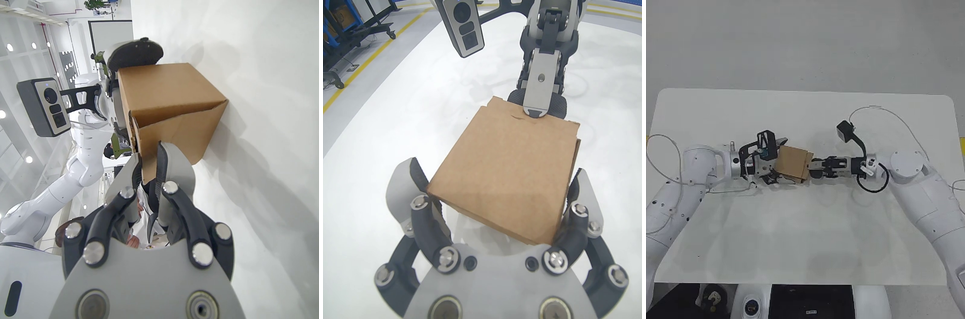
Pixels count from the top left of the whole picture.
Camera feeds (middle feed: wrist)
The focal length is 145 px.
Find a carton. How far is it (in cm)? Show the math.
Pixel: (505, 169)
Edges: (450, 150), (567, 188)
Apparent size = √((567 − 450)² + (188 − 150)²) = 123 px
True size ≈ 9.0 cm
Distance from the camera = focal length × true size / apparent size = 145 × 9.0 / 123 = 10.6 cm
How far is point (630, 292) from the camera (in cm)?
12.1
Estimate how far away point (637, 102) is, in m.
0.240
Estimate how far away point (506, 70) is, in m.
0.275
